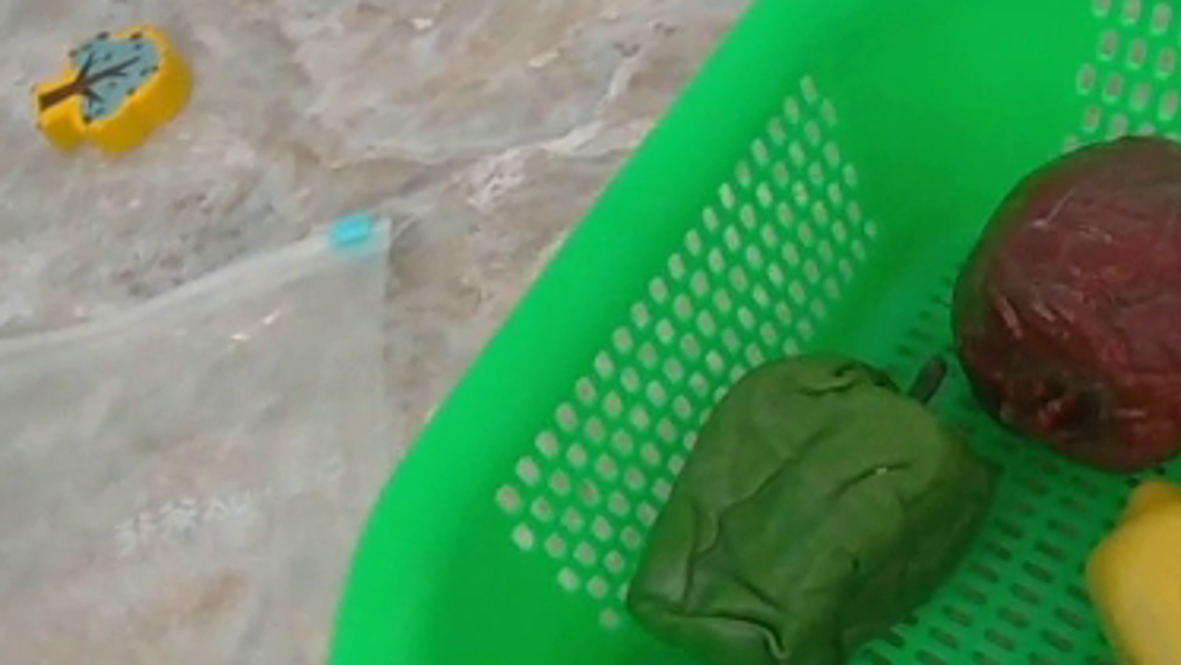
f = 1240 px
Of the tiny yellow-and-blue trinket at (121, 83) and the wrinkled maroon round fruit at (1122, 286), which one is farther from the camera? the tiny yellow-and-blue trinket
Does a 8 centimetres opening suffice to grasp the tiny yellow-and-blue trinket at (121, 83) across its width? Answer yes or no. yes
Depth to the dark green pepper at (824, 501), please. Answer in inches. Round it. roughly 11 inches
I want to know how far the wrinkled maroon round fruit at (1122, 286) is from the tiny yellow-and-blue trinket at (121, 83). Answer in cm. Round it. roughly 36 centimetres
